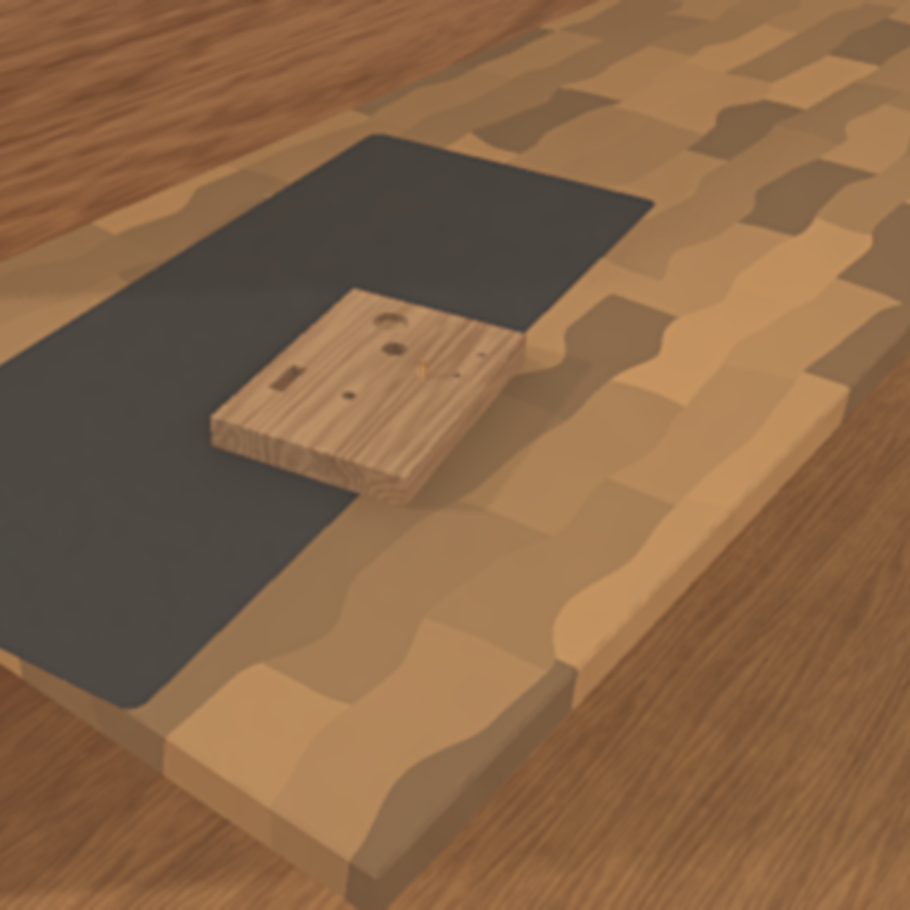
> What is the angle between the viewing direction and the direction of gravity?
55°.
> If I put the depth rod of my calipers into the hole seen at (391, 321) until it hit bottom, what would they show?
0.2 inches.
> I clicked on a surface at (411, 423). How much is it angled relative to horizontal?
0°.
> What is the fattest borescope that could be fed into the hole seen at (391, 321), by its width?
0.9 inches.
